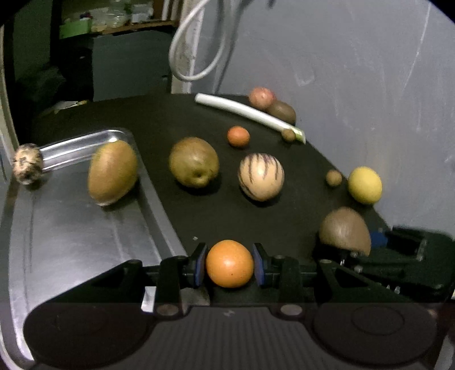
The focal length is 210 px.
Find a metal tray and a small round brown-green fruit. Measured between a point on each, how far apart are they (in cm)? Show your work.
Metal tray: pixel (59, 239), depth ≈ 16.1 cm
Small round brown-green fruit: pixel (193, 159), depth ≈ 21.5 cm
Offset in the image plane ≈ 16.0 cm
Depth offset = 21.5 - 16.1 = 5.4 cm
Straight-line distance = sqrt(offset in the image plane^2 + depth offset^2) = sqrt(16.0^2 + 5.4^2) = 16.9 cm
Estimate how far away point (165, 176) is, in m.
0.254
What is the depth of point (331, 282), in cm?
7.5
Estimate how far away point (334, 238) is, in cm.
18.5
